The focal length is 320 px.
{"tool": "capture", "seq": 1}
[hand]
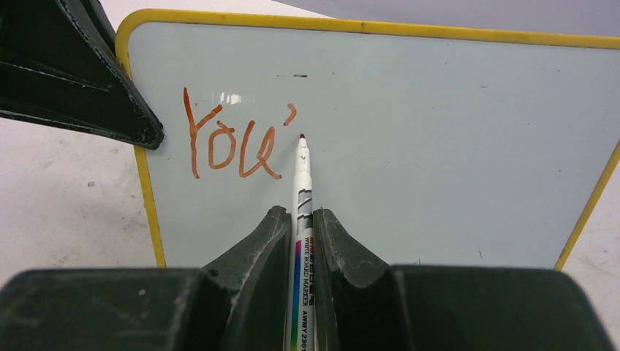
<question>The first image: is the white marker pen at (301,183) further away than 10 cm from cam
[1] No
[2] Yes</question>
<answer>[2] Yes</answer>
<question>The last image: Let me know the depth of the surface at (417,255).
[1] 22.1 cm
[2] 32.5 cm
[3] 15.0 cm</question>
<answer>[1] 22.1 cm</answer>
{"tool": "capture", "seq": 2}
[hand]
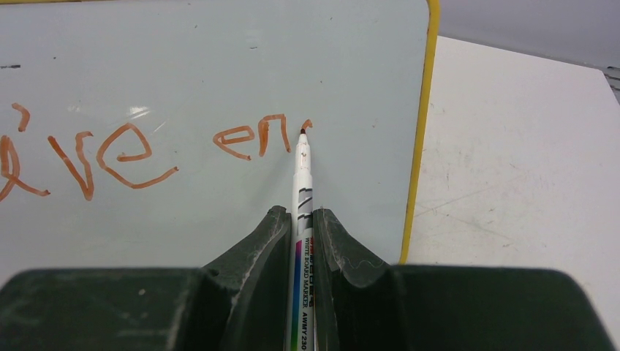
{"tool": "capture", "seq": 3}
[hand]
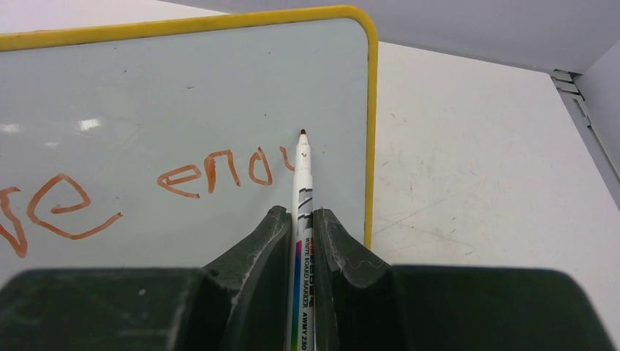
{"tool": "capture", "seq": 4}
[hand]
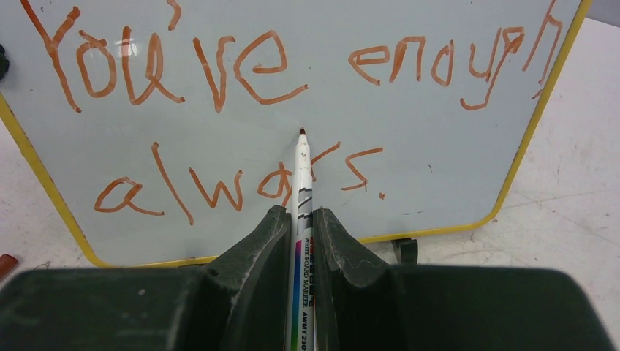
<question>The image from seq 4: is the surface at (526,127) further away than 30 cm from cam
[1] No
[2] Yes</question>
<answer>[1] No</answer>
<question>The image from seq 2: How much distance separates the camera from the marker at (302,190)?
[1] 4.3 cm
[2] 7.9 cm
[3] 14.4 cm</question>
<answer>[3] 14.4 cm</answer>
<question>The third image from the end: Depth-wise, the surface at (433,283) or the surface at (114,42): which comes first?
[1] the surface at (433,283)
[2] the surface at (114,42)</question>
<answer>[1] the surface at (433,283)</answer>
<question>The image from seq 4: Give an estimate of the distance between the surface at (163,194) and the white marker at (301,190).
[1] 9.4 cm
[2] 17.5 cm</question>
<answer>[1] 9.4 cm</answer>
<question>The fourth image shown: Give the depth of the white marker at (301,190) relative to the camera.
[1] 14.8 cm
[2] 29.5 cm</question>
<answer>[1] 14.8 cm</answer>
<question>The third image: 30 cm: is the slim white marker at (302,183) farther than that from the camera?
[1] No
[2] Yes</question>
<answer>[1] No</answer>
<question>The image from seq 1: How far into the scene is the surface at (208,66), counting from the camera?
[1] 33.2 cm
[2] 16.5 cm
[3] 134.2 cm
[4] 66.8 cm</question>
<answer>[2] 16.5 cm</answer>
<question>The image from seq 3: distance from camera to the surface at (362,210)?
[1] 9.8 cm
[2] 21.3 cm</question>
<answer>[2] 21.3 cm</answer>
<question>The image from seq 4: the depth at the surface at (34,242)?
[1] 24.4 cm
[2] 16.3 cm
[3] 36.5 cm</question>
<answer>[1] 24.4 cm</answer>
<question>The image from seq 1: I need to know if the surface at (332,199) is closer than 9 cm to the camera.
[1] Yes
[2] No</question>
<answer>[2] No</answer>
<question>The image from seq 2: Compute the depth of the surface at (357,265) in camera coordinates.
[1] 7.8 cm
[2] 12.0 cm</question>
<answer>[1] 7.8 cm</answer>
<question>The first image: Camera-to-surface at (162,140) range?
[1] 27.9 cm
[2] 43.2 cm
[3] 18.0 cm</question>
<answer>[3] 18.0 cm</answer>
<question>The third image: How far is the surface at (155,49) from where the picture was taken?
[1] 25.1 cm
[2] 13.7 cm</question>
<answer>[2] 13.7 cm</answer>
